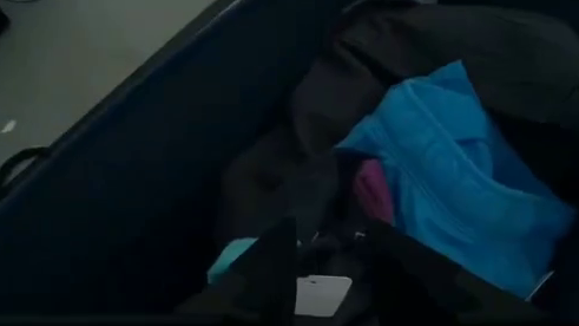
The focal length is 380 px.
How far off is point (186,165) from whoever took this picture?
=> Estimated at 10.2 inches.
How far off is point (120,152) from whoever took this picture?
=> Estimated at 8.3 inches.
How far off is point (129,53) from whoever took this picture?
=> Estimated at 58.5 inches.
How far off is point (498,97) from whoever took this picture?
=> Estimated at 10.9 inches.
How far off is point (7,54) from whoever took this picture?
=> Estimated at 58.9 inches.
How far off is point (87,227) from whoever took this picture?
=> Estimated at 8.7 inches.
